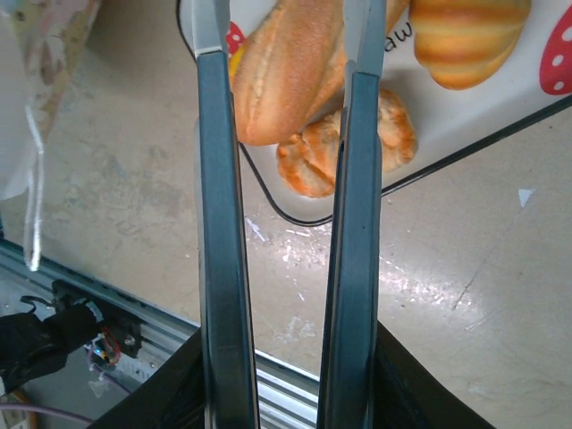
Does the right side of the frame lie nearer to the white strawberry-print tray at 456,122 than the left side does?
yes
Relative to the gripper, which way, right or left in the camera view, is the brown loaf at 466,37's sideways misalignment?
right
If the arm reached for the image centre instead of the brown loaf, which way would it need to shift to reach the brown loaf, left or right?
right
